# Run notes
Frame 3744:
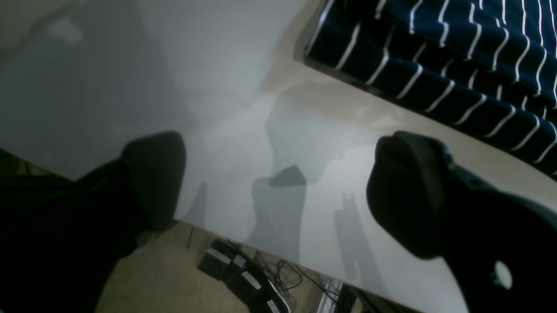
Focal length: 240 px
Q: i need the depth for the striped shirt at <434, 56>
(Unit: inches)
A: approx. 6.7 inches
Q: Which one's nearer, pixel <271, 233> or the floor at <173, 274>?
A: pixel <271, 233>
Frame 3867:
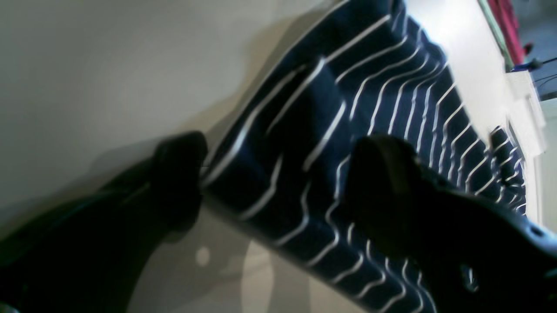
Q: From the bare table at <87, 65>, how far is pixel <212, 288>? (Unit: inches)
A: approx. 3.8 inches
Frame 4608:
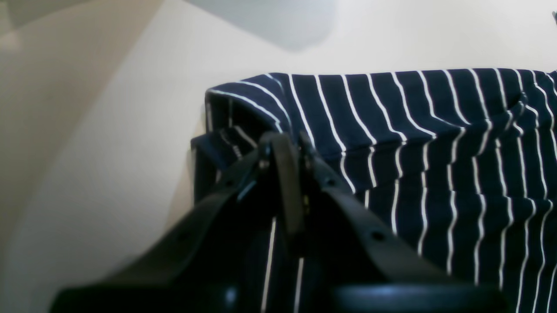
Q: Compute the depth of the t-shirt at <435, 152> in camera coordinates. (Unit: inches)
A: approx. 8.1 inches
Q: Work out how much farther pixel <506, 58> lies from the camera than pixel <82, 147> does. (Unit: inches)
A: approx. 2.0 inches
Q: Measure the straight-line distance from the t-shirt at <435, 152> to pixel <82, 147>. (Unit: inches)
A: approx. 11.8 inches
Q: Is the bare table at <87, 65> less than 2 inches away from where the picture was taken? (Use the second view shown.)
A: no
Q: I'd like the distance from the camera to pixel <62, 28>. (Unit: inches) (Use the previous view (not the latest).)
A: approx. 3.2 inches
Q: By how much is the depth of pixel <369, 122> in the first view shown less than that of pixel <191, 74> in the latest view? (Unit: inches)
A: 1.3 inches
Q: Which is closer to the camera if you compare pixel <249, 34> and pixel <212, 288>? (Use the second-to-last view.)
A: pixel <212, 288>
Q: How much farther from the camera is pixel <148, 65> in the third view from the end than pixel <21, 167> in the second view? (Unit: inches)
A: 3.8 inches
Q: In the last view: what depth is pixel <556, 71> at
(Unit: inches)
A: approx. 9.7 inches
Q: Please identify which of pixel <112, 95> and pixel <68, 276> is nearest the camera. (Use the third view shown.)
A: pixel <68, 276>
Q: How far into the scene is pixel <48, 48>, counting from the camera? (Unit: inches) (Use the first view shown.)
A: approx. 6.4 inches
